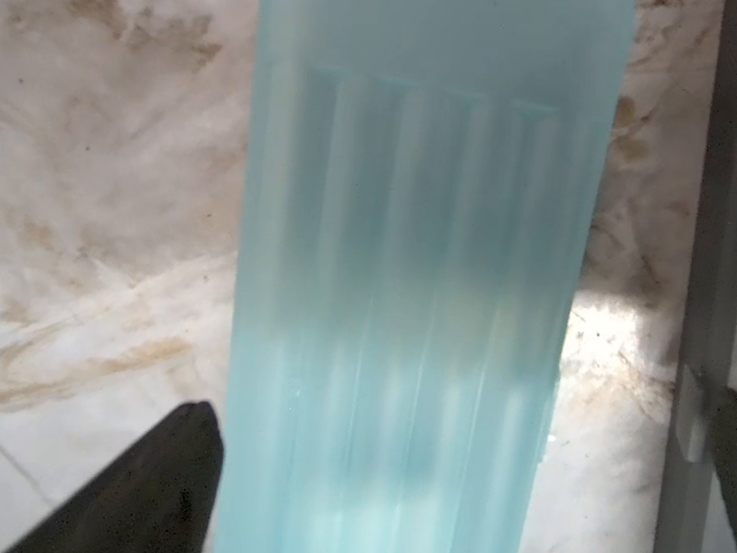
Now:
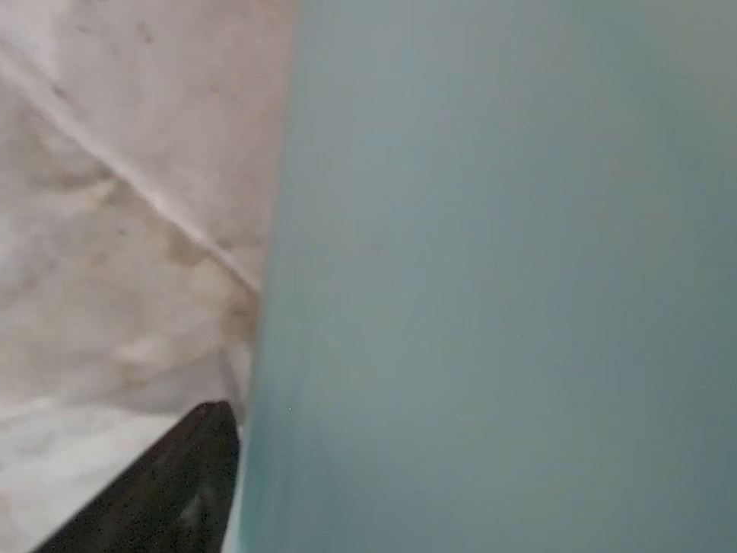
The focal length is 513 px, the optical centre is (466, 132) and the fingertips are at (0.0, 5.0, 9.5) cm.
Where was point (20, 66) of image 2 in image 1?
out of view
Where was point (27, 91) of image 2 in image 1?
out of view
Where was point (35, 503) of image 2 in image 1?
[218, 351]
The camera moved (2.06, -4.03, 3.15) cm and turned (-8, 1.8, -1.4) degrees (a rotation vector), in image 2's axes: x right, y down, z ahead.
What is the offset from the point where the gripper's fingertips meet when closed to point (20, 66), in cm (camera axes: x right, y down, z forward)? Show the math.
In image 1: out of view, so can't triangulate
Depth by eye ≈ 8.0 cm
Right of the camera = (x - centre x) * depth / focal length = (20 - 466) * 8.0 / 513 = -7.0 cm
Down from the camera = (y - centre y) * depth / focal length = (66 - 132) * 8.0 / 513 = -1.0 cm
Offset = (right, down, depth) - fingertips = (-7.0, -1.0, 8.0) - (0.0, 5.0, 9.5) = (-7.0, -6.0, -1.5) cm
Between the fingers? no
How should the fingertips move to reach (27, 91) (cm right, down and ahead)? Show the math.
In image 1: out of view, so can't triangulate
Depth by eye ≈ 8.1 cm
Right of the camera = (x - centre x) * depth / focal length = (27 - 466) * 8.1 / 513 = -6.9 cm
Down from the camera = (y - centre y) * depth / focal length = (91 - 132) * 8.1 / 513 = -0.6 cm
Offset = (right, down, depth) - fingertips = (-6.9, -0.6, 8.1) - (0.0, 5.0, 9.5) = (-6.9, -5.6, -1.4) cm
Between the fingers? no
